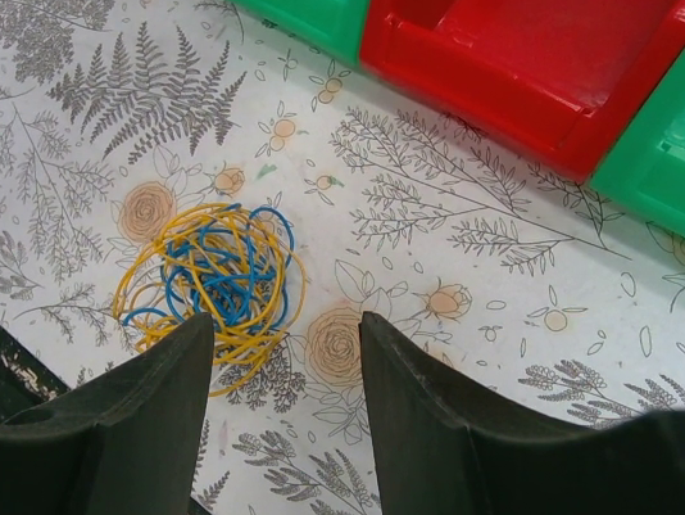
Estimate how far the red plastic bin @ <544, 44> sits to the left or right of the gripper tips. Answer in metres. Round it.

right: 0.13

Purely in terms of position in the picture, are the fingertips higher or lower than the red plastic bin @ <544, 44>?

Lower.

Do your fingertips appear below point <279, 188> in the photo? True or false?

True.

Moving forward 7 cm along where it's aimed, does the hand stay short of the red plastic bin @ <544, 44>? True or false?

True.

